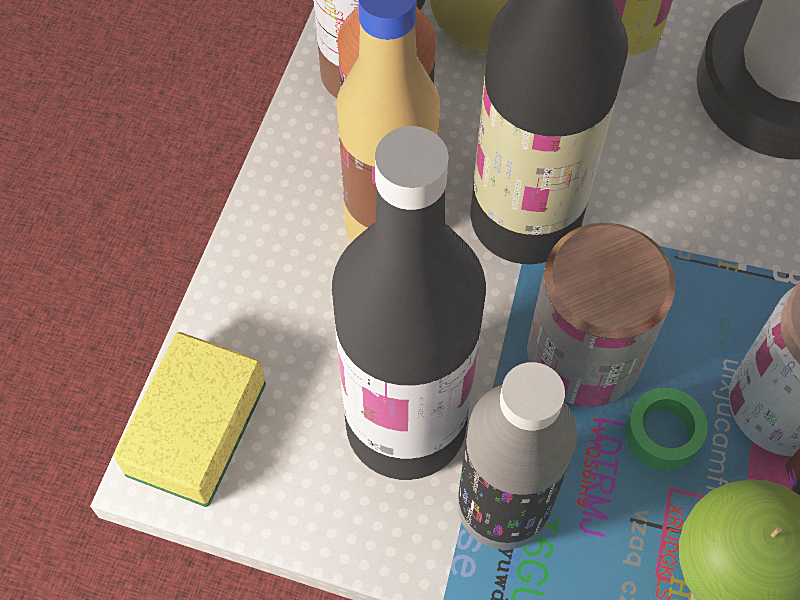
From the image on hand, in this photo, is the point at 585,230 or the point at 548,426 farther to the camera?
the point at 585,230

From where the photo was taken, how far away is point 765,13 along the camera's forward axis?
0.803 meters

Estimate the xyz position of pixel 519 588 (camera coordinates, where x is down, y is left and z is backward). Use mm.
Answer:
(170, -70, -718)

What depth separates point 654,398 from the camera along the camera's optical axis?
29.58 inches

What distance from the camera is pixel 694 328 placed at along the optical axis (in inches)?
31.26

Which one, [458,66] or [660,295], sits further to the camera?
[458,66]

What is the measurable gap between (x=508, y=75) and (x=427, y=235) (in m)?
0.162

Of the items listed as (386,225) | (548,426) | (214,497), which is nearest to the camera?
(386,225)

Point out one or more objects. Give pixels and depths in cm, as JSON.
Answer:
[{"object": "bottle", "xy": [516, 457], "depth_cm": 60.5}]

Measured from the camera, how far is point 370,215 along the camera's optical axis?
0.768m

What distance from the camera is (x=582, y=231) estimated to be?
700 millimetres

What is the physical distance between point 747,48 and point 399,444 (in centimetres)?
38.3

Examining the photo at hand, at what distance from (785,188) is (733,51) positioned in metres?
0.103

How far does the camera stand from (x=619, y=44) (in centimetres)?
64.9

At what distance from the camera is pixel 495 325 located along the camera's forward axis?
2.614 feet

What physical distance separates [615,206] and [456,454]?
0.696 feet

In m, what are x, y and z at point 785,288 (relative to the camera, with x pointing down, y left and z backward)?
(-0.008, -0.255, -0.807)

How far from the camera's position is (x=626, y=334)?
674 millimetres
